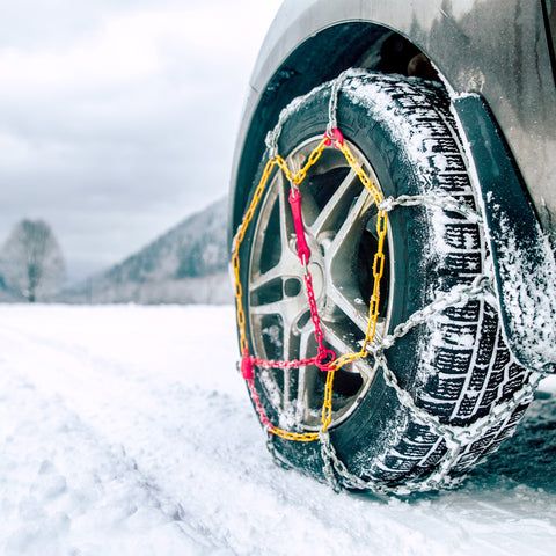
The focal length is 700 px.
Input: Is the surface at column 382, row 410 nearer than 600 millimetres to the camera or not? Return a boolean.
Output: false
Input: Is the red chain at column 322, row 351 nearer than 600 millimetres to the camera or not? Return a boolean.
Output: false
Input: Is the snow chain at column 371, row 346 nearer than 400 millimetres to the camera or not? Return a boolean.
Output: false
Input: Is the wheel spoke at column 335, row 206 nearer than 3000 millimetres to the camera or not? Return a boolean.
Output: true
